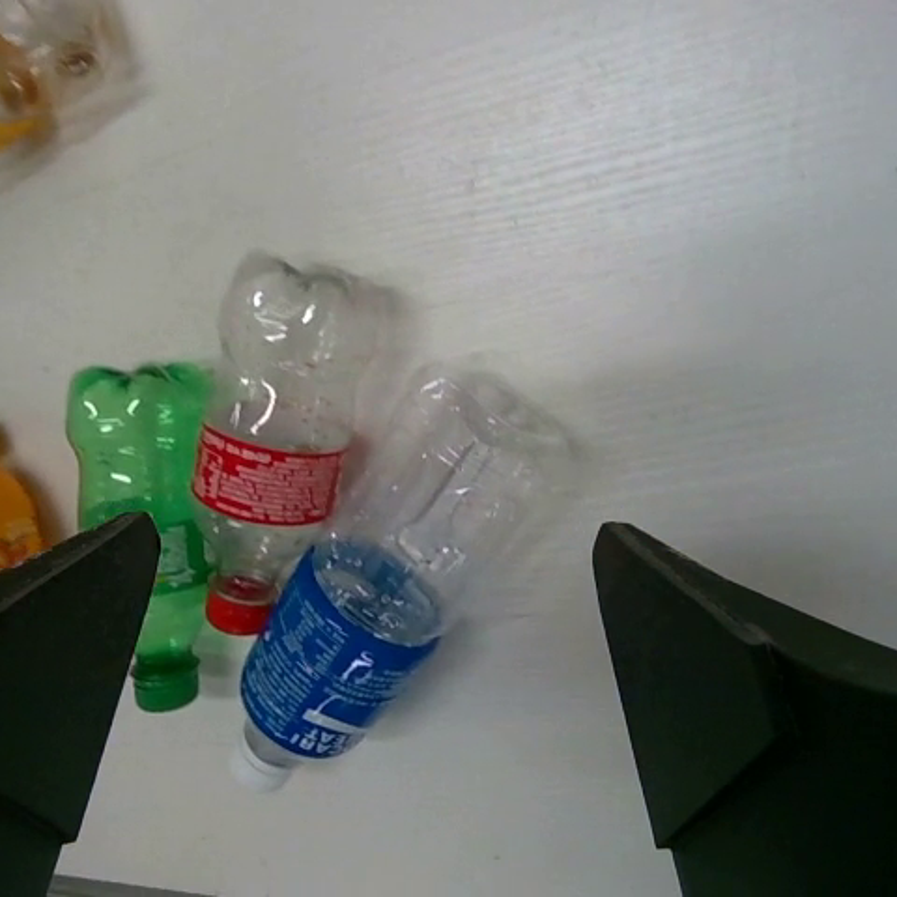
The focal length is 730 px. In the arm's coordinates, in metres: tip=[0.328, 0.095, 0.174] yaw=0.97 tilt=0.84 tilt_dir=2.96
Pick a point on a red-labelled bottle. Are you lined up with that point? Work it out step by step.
Red-labelled bottle: pixel (298, 327)
Spot straight below the gripper: (553, 452)
Offset right in the picture ~ -0.085 m
Offset up in the picture ~ 0.047 m
Picture right, in the arm's axes = (cos(yaw), sin(yaw)) = (cos(0.97), sin(0.97)) = (0.565, 0.825)
Picture up, in the arm's axes = (-sin(yaw), cos(yaw)) = (-0.825, 0.565)
Move = offset right * picture right + offset up * picture up = -0.085 * (0.565, 0.825) + 0.047 * (-0.825, 0.565) = (-0.087, -0.044) m
Target = tip + move = (0.328, 0.095) + (-0.087, -0.044) = (0.241, 0.051) m
Length of the move = sqrt((-0.087)**2 + (-0.044)**2) = 0.097 m
Lined up (within 0.02 m)? 0.097 >= 0.02, so no
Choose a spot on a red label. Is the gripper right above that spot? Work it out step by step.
Red label: pixel (256, 484)
Spot straight below the gripper: (553, 452)
Offset right in the picture ~ -0.099 m
Offset up in the picture ~ -0.012 m
Picture right, in the arm's axes = (cos(yaw), sin(yaw)) = (cos(0.97), sin(0.97)) = (0.565, 0.825)
Picture up, in the arm's axes = (-sin(yaw), cos(yaw)) = (-0.825, 0.565)
Move = offset right * picture right + offset up * picture up = -0.099 * (0.565, 0.825) + (-0.012) * (-0.825, 0.565) = (-0.046, -0.088) m
Target = tip + move = (0.328, 0.095) + (-0.046, -0.088) = (0.282, 0.007) m
Length of the move = sqrt((-0.046)**2 + (-0.088)**2) = 0.099 m
Lined up (within 0.02 m)? 0.099 >= 0.02, so no
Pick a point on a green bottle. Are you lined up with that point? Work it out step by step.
Green bottle: pixel (131, 419)
Spot straight below the gripper: (553, 452)
Offset right in the picture ~ -0.174 m
Offset up in the picture ~ 0.009 m
Picture right, in the arm's axes = (cos(yaw), sin(yaw)) = (cos(0.97), sin(0.97)) = (0.565, 0.825)
Picture up, in the arm's axes = (-sin(yaw), cos(yaw)) = (-0.825, 0.565)
Move = offset right * picture right + offset up * picture up = -0.174 * (0.565, 0.825) + 0.009 * (-0.825, 0.565) = (-0.106, -0.138) m
Target = tip + move = (0.328, 0.095) + (-0.106, -0.138) = (0.222, -0.043) m
Length of the move = sqrt((-0.106)**2 + (-0.138)**2) = 0.174 m
Lined up (within 0.02 m)? 0.174 >= 0.02, so no
